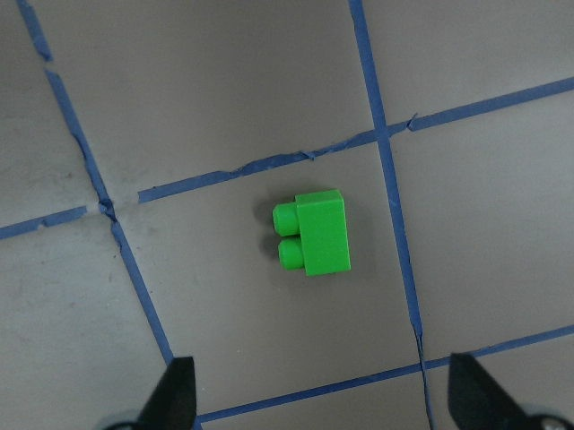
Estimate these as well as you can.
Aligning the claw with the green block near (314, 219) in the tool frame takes 0.8 cm to the right and 3.5 cm up.
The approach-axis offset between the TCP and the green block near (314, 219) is 17.5 cm.
